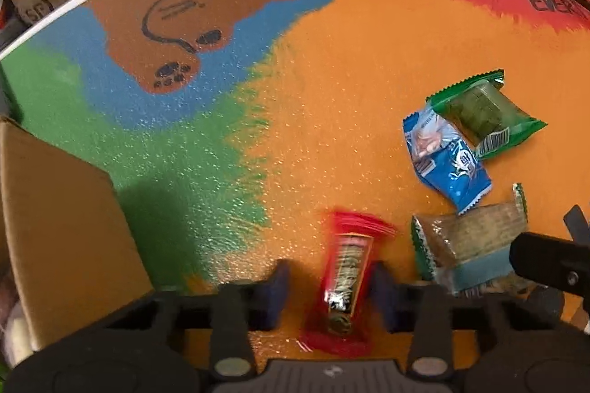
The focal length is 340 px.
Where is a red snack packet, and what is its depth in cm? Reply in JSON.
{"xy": [333, 328], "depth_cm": 13.8}
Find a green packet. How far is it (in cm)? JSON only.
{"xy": [474, 103], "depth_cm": 17.5}
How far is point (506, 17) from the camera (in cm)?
24.3
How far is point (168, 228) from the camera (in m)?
0.174
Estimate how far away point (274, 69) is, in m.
0.210
